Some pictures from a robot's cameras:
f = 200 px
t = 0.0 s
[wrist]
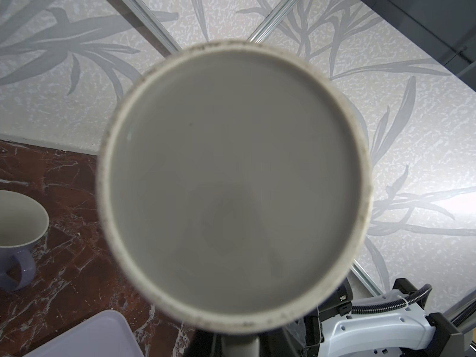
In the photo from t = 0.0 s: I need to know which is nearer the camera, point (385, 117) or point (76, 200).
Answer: point (76, 200)
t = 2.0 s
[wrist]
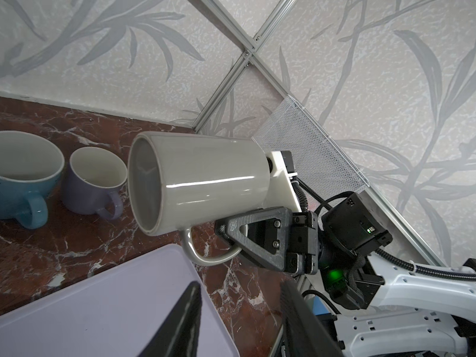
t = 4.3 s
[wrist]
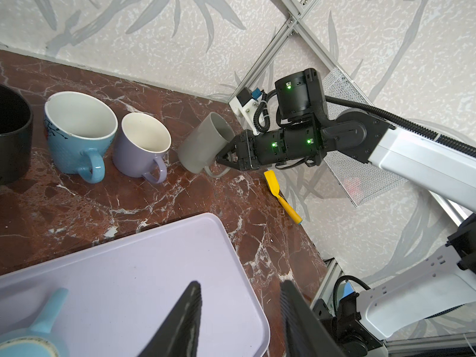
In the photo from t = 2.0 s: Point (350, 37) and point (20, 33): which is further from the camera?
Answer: point (350, 37)
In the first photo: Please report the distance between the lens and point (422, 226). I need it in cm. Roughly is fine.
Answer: 59
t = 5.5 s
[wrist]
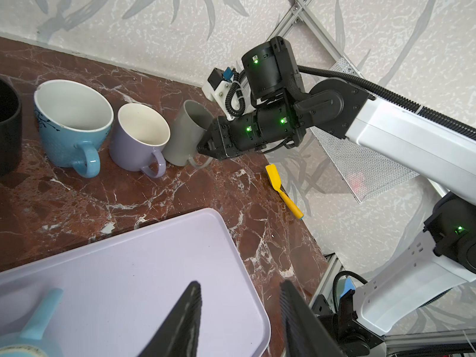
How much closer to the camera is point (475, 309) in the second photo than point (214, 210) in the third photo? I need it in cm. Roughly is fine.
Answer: 21
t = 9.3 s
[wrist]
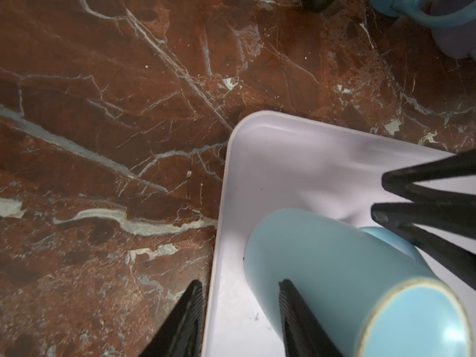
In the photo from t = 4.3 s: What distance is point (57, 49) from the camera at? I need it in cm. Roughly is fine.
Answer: 44
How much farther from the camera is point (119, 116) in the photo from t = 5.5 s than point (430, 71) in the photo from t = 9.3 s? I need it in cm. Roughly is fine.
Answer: 10
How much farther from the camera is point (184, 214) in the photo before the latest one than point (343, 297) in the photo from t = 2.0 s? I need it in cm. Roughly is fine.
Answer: 12
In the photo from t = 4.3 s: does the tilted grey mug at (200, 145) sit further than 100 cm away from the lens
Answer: no
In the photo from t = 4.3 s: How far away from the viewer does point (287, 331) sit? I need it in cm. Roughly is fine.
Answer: 8
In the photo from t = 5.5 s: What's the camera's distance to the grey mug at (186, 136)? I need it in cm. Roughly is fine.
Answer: 39
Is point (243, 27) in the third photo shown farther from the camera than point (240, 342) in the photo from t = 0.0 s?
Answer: yes
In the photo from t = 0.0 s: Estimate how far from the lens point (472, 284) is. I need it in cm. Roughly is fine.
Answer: 55
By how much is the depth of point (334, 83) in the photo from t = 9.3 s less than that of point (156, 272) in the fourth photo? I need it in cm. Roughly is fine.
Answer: 13
